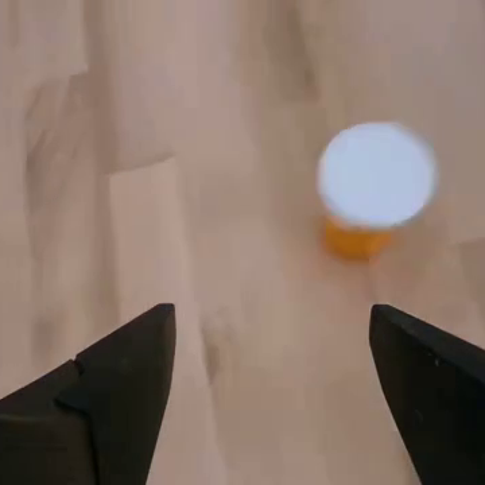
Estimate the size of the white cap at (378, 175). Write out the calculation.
Real size ≈ 4.6 cm
Edge pixels: (318, 175), (437, 175)
Apparent size = 437 − 318 = 119 px
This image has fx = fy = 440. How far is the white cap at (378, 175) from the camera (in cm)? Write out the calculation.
Depth = focal length × real size / apparent size = 440 × 4.6 / 119 = 17.0 cm
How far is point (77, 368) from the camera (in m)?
0.07
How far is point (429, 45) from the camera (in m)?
0.26
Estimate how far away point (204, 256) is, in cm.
24.1
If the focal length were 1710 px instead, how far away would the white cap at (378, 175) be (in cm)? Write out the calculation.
Depth = focal length × real size / apparent size = 1710 × 4.6 / 119 = 66.1 cm
